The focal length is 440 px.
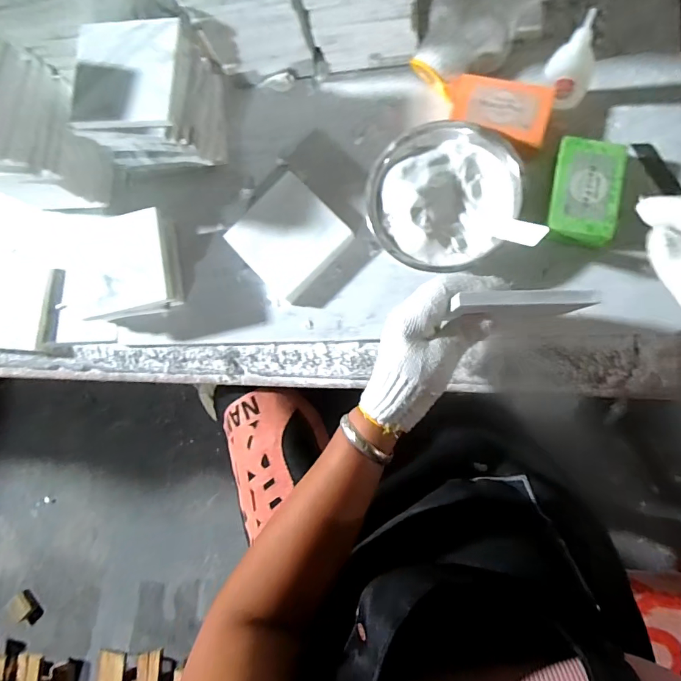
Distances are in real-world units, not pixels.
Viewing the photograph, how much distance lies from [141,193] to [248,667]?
515 millimetres

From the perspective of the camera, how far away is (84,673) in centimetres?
124.4

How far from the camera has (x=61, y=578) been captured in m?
1.328

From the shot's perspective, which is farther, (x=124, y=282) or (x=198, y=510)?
(x=198, y=510)

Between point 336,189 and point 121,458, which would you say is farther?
point 121,458

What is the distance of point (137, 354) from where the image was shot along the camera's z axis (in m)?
0.525

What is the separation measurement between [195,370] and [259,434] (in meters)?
0.103

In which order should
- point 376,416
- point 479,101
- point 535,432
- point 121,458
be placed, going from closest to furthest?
point 376,416 < point 479,101 < point 535,432 < point 121,458

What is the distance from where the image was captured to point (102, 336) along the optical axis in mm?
527

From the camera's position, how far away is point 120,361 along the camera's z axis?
20.85 inches

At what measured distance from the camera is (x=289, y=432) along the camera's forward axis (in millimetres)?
495

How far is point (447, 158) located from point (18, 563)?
164.0cm

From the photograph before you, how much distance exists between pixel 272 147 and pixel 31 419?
139.5 cm

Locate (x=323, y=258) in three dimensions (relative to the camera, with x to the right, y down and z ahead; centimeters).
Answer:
(-1.7, -8.6, 46.8)

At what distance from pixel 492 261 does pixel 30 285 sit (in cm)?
52.2

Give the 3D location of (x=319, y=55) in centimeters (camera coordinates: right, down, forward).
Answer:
(-2.2, -31.1, 49.3)

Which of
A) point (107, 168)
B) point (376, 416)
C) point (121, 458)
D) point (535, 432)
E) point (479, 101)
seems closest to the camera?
point (376, 416)

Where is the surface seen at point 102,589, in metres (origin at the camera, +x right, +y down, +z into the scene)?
(-0.684, 0.724, 1.276)

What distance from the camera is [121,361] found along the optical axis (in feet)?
1.737

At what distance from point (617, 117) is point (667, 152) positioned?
0.060 meters

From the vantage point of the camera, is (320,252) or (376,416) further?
(320,252)

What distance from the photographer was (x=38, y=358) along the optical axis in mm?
550

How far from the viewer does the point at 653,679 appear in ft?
0.696
